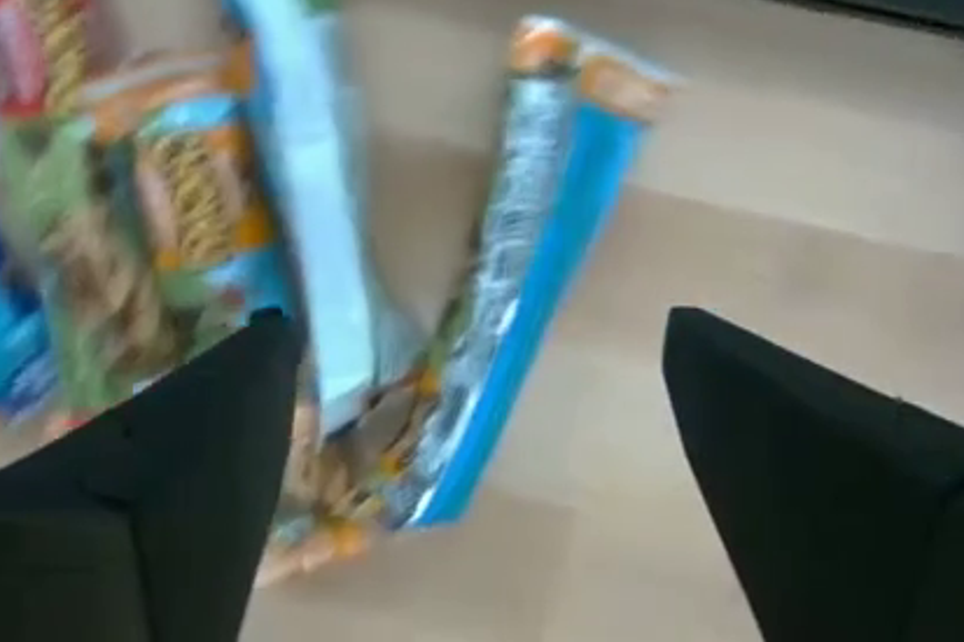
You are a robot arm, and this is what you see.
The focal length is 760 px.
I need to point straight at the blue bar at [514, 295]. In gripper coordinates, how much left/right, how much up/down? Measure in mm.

right: 9, down: 22

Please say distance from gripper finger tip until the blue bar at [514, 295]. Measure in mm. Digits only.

66

